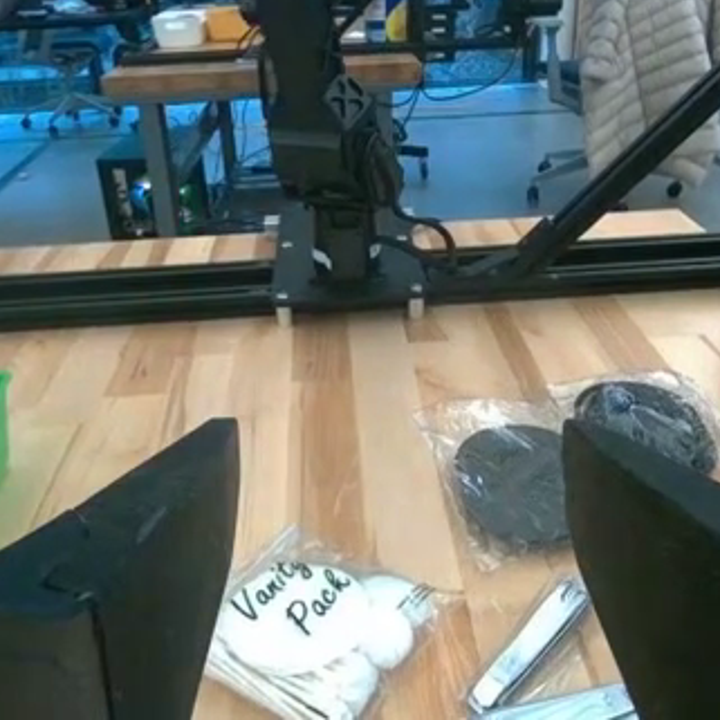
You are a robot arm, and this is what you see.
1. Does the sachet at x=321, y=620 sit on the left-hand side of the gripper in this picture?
Yep
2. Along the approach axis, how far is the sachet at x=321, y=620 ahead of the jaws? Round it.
15 cm
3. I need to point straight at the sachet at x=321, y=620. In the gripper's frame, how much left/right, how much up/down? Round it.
2 cm left and 17 cm down
